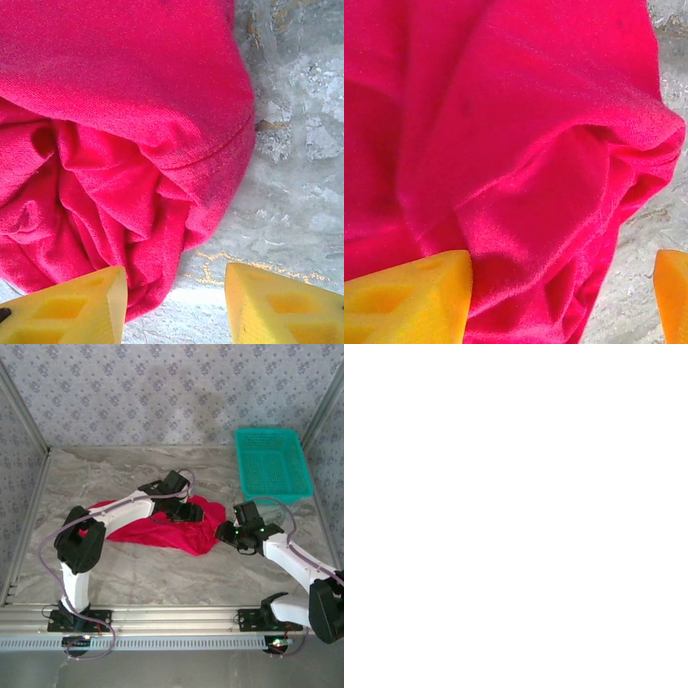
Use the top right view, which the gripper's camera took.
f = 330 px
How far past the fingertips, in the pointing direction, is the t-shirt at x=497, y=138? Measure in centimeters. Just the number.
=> 3.3
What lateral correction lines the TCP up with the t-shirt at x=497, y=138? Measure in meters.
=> left: 0.023
